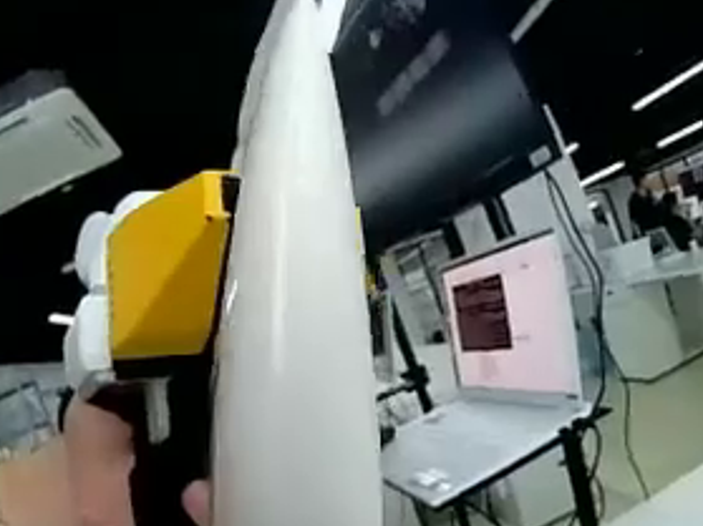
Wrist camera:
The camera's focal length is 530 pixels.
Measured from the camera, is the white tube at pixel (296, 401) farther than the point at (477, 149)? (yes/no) no
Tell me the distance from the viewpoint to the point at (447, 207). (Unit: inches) ~28.2 in
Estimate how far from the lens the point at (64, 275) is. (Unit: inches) ~198.3 in
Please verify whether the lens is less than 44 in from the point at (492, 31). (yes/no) yes
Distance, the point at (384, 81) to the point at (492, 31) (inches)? ~9.5 in
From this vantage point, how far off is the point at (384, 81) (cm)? ~76.3 cm
